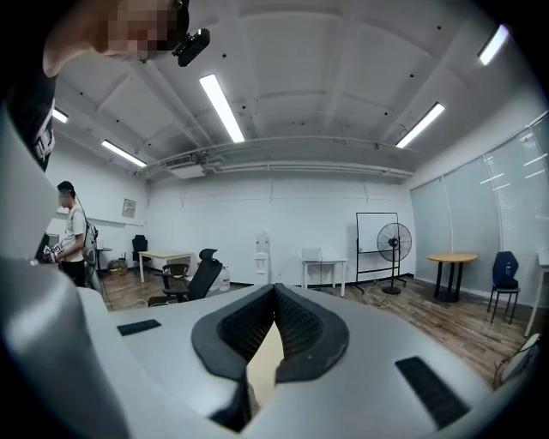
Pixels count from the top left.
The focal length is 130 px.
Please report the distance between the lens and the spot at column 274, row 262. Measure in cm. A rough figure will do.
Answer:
278 cm
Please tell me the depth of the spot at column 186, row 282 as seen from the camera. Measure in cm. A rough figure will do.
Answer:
208 cm
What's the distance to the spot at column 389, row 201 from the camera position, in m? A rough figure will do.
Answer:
2.77 m
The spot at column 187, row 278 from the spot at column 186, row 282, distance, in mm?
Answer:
92 mm
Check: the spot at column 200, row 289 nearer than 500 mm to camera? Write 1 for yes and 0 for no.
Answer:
0
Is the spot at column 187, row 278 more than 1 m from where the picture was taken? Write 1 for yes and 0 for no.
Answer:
1
